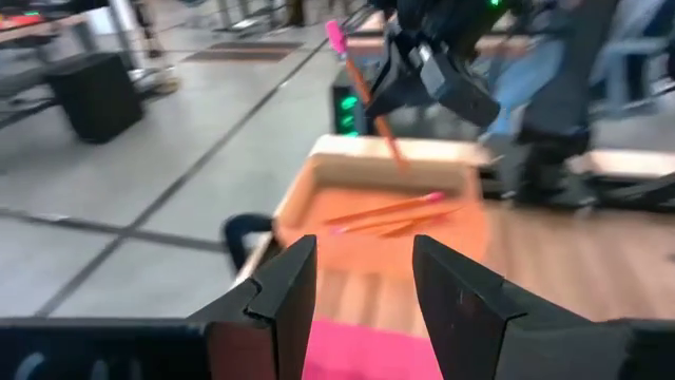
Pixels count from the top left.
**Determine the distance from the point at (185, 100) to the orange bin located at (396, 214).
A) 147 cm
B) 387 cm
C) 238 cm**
B

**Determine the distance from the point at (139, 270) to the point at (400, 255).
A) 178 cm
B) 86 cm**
A

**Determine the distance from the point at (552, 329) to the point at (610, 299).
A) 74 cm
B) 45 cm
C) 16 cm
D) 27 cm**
B

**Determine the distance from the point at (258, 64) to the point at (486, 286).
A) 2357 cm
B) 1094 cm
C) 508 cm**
C

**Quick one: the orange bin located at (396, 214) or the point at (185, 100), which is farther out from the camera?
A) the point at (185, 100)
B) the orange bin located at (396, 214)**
A

